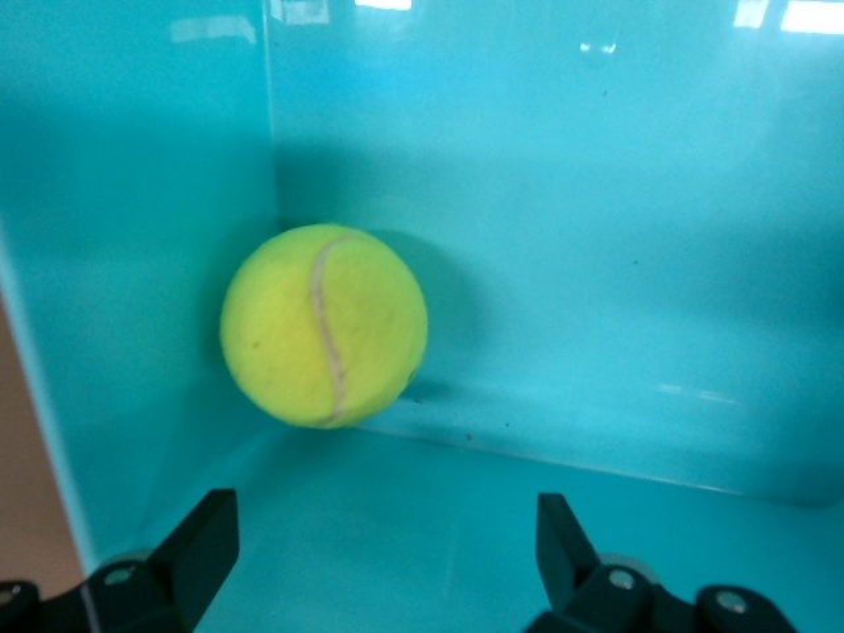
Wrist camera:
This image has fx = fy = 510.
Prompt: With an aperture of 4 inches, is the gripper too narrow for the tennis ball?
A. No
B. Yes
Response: A.

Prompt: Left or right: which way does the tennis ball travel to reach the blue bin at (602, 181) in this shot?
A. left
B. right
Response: B.

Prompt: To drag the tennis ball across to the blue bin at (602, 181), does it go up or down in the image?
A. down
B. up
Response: B.

